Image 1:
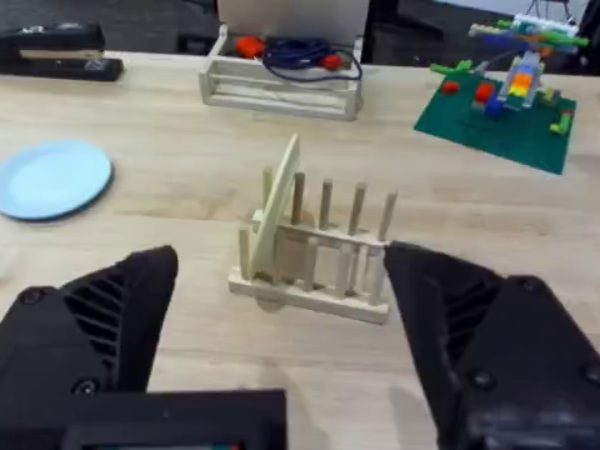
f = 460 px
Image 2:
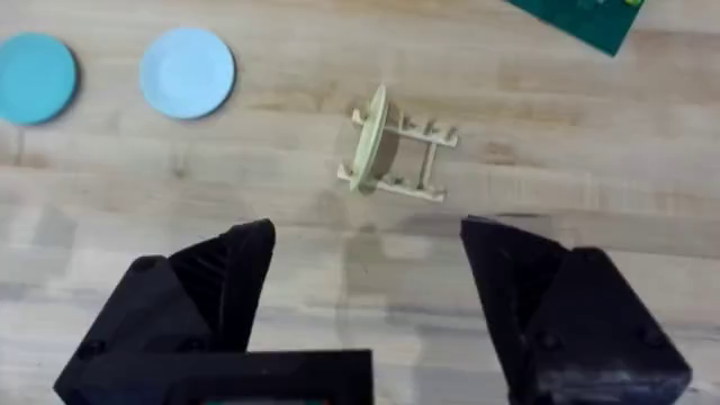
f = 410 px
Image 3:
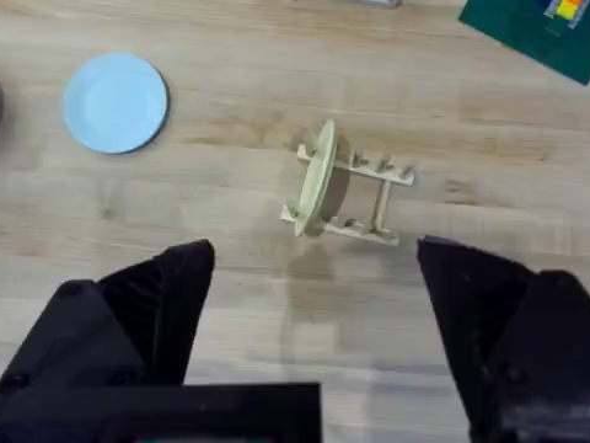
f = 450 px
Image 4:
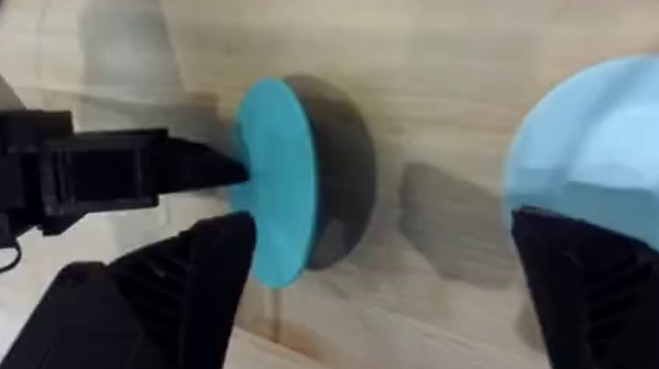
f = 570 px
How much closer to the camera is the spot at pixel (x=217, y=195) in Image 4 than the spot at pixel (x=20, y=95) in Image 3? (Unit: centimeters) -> 13.7 cm
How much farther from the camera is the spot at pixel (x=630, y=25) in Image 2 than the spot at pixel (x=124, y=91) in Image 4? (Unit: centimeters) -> 7.1 cm
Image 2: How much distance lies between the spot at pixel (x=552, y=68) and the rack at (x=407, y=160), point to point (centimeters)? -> 21.2 cm
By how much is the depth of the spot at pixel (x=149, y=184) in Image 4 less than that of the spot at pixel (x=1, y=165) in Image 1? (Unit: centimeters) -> 13.7 cm
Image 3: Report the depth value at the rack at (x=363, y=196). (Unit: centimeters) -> 48.4 cm
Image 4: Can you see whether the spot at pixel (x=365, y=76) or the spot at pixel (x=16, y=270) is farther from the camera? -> the spot at pixel (x=16, y=270)
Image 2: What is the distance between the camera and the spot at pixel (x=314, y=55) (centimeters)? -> 50.8 cm
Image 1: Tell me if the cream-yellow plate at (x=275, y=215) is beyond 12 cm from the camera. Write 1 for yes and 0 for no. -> 1
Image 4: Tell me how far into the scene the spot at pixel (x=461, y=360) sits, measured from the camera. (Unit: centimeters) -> 27.8 cm
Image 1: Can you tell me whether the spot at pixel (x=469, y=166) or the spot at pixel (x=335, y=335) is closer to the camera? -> the spot at pixel (x=335, y=335)
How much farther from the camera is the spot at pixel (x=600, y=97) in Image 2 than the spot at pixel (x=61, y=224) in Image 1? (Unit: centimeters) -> 8.9 cm
